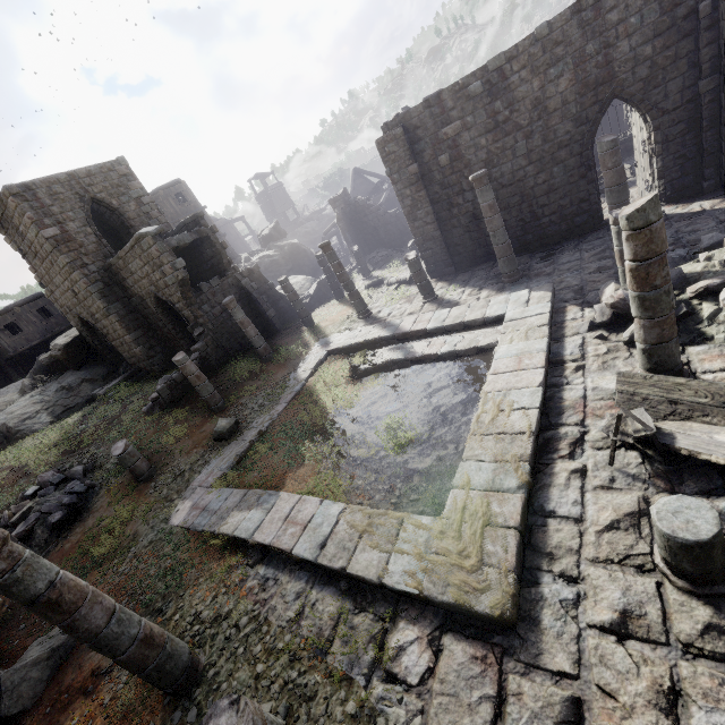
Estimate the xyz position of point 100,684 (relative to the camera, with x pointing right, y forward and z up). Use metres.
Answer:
(-4.73, 6.54, -5.81)

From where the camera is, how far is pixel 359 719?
459 cm

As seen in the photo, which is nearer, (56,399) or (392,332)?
(392,332)

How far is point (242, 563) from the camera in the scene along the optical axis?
7.68m

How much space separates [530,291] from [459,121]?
7.40 metres

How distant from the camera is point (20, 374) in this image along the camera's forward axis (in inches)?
1133

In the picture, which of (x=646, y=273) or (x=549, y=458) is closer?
(x=646, y=273)

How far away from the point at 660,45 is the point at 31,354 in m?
39.9

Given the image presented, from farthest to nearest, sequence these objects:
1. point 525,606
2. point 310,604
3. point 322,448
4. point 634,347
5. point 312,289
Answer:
point 312,289 → point 322,448 → point 634,347 → point 310,604 → point 525,606

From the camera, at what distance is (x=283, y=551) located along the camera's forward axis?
277 inches

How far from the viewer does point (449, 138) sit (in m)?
14.2

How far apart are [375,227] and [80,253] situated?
18.7m

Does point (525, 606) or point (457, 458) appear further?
point (457, 458)

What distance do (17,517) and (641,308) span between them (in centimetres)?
1739

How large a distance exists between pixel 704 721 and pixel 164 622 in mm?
8263

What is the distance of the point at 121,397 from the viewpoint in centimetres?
1812

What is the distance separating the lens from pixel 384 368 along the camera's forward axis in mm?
12875

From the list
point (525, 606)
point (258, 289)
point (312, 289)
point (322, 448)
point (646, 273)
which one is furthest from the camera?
point (312, 289)

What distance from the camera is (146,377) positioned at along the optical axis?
20.6m

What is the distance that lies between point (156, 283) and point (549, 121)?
17.5 m

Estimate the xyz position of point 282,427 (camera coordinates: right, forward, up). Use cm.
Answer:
(-268, 1216, -219)

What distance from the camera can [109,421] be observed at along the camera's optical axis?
632 inches

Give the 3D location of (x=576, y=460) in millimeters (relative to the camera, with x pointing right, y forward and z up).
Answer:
(3631, 6164, -1666)
